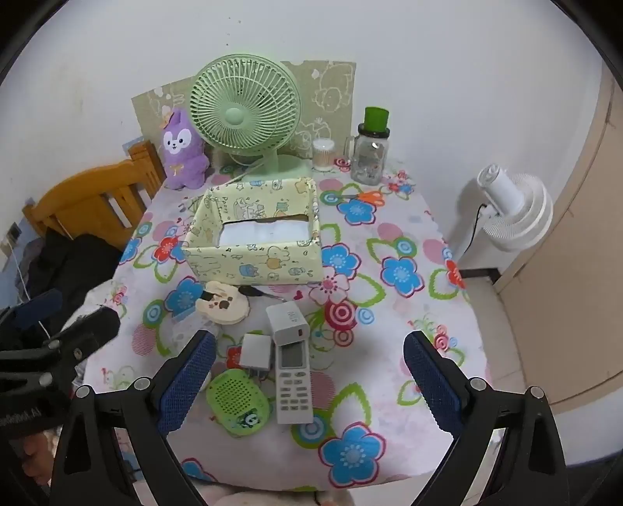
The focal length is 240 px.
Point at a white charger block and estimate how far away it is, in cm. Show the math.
Location: (288, 324)
Opposite edges: (270, 327), (305, 319)
Size in pixels = sqrt((305 - 270)**2 + (327 - 319)**2) = 36 px
Real size ~ 4.5 cm
Distance = focal length * real size / size in pixels = 240 * 4.5 / 36 = 30.0 cm
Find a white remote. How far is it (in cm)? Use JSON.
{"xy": [293, 404], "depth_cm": 25.6}
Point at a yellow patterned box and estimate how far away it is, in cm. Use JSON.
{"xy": [295, 262], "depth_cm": 32.3}
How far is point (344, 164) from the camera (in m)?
0.598
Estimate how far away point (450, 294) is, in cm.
36.2
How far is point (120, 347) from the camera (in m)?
0.304
